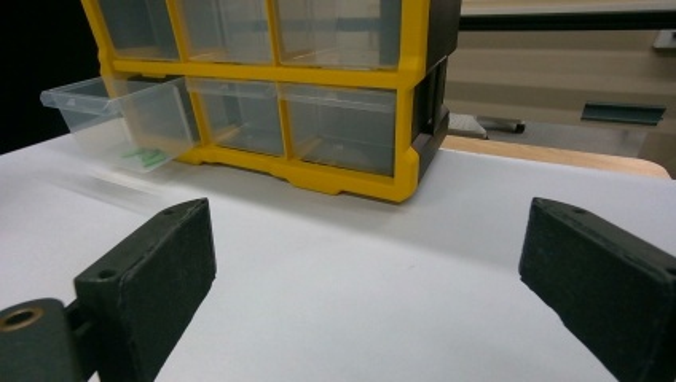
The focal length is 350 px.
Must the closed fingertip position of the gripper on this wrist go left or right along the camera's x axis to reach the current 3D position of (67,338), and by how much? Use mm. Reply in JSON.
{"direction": "left", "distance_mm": 49}

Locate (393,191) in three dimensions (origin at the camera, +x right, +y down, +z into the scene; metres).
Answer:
(0.049, 0.001, 0.309)

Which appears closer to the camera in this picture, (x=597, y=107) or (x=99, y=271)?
(x=99, y=271)

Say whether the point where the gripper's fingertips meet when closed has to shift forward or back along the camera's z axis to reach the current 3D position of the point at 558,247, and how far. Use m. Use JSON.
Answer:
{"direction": "back", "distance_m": 0.030}

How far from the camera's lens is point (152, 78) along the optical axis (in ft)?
1.350

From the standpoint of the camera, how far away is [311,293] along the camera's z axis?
9.28 inches

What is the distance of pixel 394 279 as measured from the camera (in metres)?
0.241

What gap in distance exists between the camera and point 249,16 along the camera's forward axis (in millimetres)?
311

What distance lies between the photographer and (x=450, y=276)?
240 mm

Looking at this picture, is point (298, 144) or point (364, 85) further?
point (298, 144)

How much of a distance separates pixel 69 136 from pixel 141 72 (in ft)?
0.834

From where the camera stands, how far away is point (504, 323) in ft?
0.669

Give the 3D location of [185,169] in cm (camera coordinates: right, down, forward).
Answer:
(-18.4, -2.6, 42.0)

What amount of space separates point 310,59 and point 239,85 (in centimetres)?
8.4

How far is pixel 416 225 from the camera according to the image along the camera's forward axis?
0.963 feet

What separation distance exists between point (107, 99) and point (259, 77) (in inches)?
5.54

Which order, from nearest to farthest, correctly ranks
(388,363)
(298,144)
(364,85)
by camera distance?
(388,363) → (364,85) → (298,144)

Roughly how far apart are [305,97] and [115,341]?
10.69 inches

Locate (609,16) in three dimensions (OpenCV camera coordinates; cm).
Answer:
(66.0, -42.2, 83.4)

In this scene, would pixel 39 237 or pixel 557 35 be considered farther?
pixel 557 35

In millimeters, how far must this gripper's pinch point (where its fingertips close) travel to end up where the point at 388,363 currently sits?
118

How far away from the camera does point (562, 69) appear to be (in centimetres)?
116.8

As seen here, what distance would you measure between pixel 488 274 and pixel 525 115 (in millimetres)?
1261

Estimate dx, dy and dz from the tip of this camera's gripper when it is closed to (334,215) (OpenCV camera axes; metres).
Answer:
(-0.012, 0.016, 0.203)

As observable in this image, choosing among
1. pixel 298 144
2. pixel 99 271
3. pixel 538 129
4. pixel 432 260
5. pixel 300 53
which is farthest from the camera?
pixel 538 129

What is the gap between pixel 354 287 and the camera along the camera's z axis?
0.238 meters
